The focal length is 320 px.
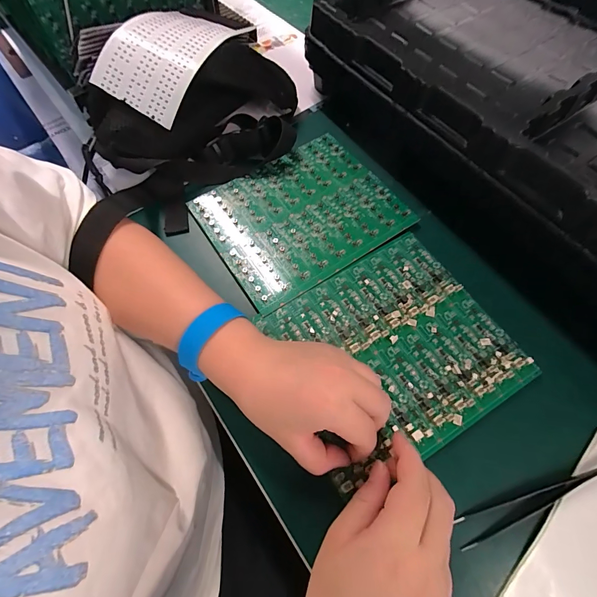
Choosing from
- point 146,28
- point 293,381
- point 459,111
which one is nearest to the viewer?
point 293,381

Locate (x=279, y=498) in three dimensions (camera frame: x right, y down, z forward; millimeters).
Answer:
(-15, 154, 248)

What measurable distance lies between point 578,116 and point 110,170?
1.673 feet

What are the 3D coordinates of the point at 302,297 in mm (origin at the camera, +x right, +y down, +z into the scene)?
(3, -1, 314)

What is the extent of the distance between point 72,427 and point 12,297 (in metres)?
0.081

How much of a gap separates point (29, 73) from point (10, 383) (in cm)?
55.6

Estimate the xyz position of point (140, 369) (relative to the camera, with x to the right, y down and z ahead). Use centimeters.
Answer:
(-13.9, 6.3, 28.4)

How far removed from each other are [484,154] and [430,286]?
123mm

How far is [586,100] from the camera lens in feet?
1.014

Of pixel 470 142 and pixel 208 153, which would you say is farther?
pixel 208 153

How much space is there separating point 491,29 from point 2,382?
0.562 meters

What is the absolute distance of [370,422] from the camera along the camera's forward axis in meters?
0.225

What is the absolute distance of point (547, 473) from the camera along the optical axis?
0.252 m

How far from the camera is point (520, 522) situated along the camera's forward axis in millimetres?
234

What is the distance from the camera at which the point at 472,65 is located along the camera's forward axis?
0.354 metres

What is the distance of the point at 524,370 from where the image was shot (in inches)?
11.02

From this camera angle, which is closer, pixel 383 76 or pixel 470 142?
pixel 470 142

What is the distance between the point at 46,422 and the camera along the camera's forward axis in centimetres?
17.8

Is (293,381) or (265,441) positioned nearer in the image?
(293,381)

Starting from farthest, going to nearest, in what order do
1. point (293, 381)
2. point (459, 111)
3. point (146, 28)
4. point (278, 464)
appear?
point (146, 28), point (459, 111), point (278, 464), point (293, 381)

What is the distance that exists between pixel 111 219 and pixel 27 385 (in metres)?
0.150

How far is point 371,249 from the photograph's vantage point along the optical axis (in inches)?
13.11

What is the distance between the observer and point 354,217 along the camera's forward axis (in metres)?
0.352
